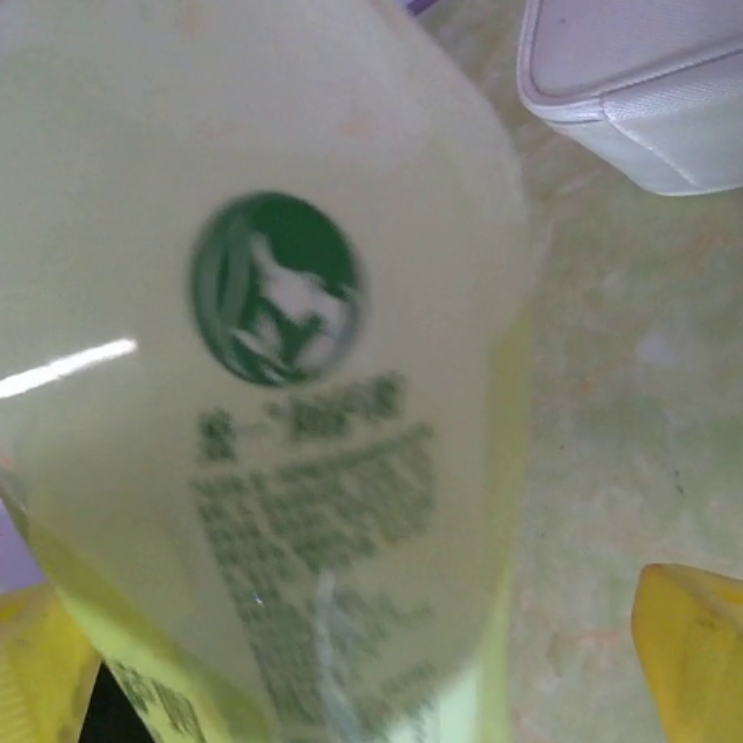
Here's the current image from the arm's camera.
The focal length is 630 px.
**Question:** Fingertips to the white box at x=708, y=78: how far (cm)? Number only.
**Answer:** 22.1

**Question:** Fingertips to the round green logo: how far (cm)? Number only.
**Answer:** 5.1

